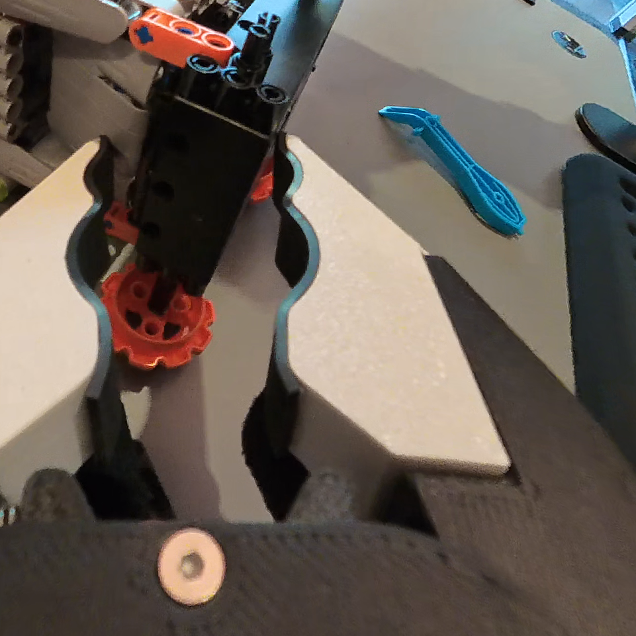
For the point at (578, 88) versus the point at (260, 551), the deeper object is the point at (578, 88).
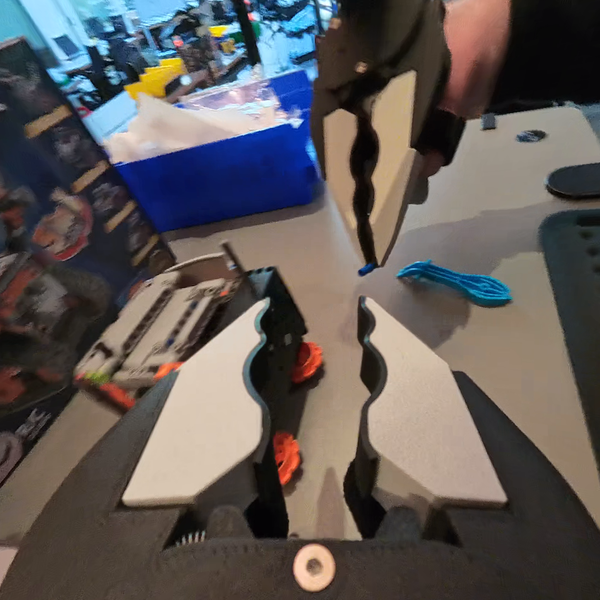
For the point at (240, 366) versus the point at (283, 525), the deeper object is the point at (283, 525).
